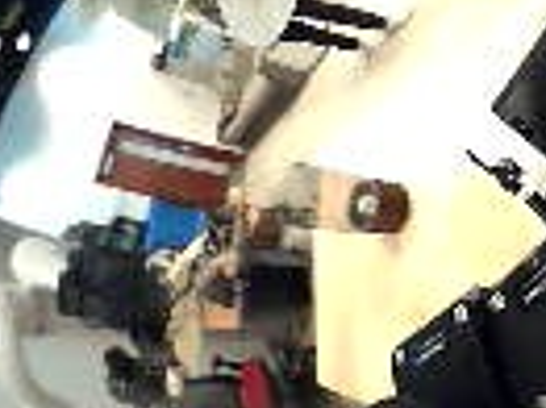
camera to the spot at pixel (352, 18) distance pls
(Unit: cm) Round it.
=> About 181cm from the camera.
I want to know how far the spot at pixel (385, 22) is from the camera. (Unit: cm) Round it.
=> Depth: 185cm.
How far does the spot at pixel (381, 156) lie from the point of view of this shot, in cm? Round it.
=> Looks like 74cm.
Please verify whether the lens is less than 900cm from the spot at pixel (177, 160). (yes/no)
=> Yes.
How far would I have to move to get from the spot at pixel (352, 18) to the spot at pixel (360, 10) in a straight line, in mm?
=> Best guess: 98mm.
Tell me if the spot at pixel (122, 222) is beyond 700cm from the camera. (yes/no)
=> No.
